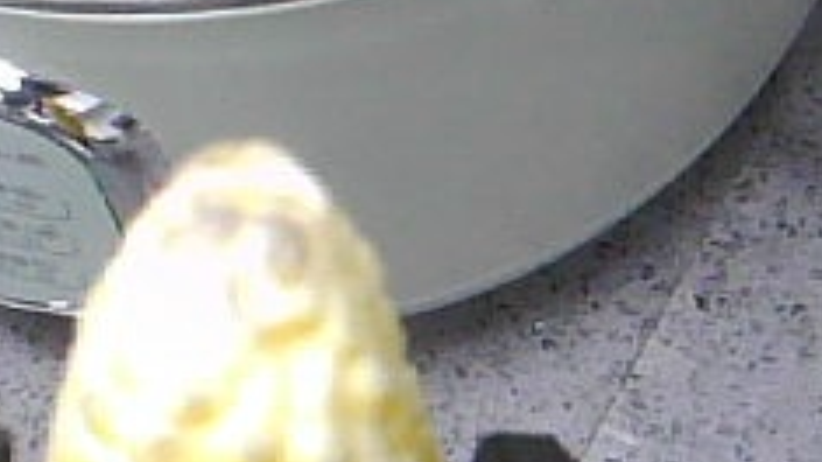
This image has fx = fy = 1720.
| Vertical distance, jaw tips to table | 20.8 centimeters. |
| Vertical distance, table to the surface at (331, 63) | 11.3 centimeters. |
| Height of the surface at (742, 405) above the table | 0.0 centimeters. |
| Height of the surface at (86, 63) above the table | 11.9 centimeters. |
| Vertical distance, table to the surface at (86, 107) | 11.1 centimeters. |
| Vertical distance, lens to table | 32.7 centimeters. |
